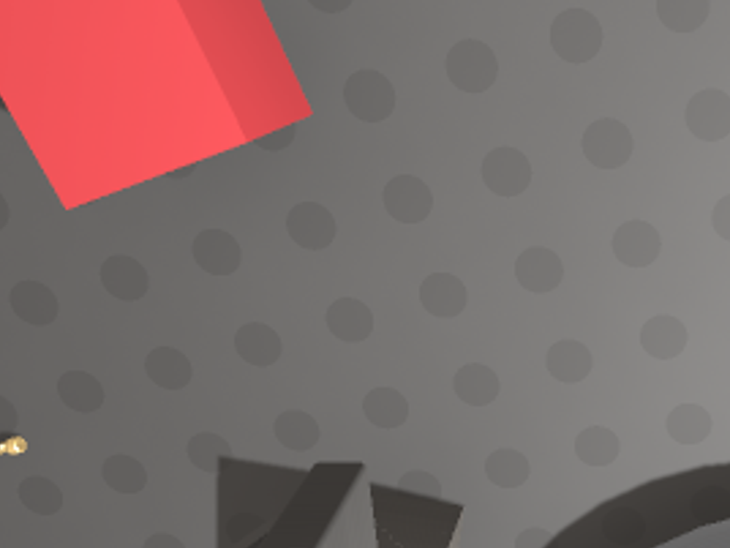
Estimate the depth separation of the point at (x=85, y=522) relative to the block near (x=134, y=61). -> 9.6 centimetres.
Where along the depth axis is the point at (x=592, y=323), counting from the camera? -> 27.4 centimetres.
What is the depth value of the point at (x=475, y=249)? -> 27.8 centimetres.
Work out how far the point at (x=475, y=249) is from the block near (x=134, y=61). -> 9.1 centimetres.
Can you tell how much farther the camera is from the point at (x=115, y=500) than from the point at (x=129, y=12)? -> 9.4 centimetres.
Quick one: depth of the point at (x=336, y=55)? -> 27.3 centimetres.
